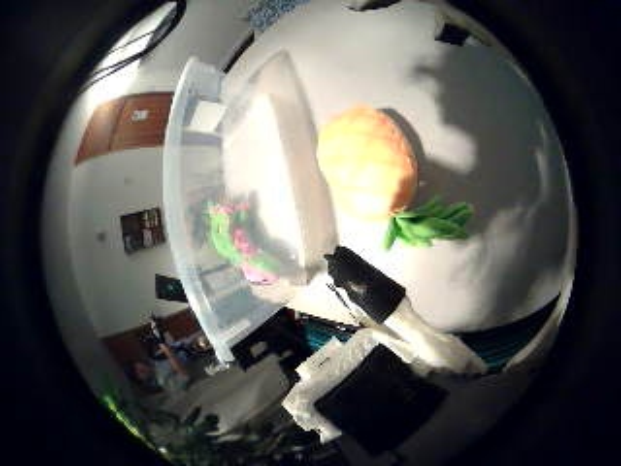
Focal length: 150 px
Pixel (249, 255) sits 15.7 centimetres from the camera.
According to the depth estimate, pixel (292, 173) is 23.6 centimetres from the camera.
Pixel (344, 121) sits 9.5 centimetres from the camera.
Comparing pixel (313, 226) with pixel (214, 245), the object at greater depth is pixel (313, 226).
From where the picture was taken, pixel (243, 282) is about 14.5 centimetres away.
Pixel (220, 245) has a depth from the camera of 12.9 centimetres.
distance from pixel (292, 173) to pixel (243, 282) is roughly 18.1 centimetres
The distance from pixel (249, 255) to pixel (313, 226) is 11.0 centimetres.
